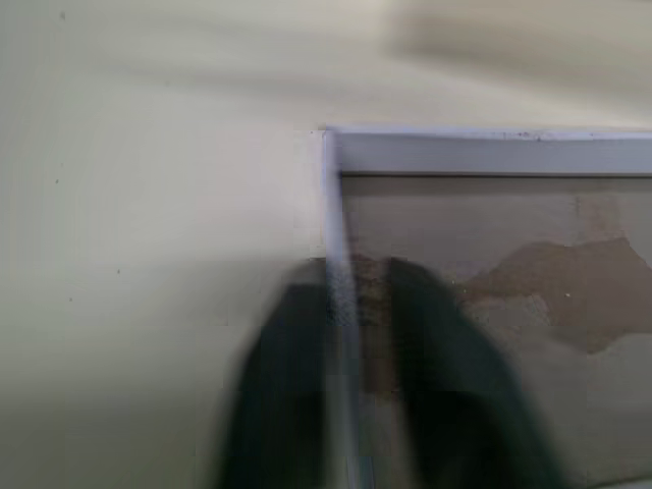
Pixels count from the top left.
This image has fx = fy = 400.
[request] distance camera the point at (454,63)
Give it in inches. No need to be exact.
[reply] Around 6 inches.
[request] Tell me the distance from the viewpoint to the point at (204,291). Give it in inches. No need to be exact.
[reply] Around 4 inches.
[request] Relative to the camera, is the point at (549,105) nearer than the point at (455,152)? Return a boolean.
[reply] False
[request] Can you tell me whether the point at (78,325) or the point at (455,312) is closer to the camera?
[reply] The point at (455,312).
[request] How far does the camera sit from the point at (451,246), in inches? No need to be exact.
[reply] Around 4 inches.
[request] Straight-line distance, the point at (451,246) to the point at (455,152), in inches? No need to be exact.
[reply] Around 1 inch.
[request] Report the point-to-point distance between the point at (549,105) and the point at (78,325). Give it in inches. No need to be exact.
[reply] Around 7 inches.
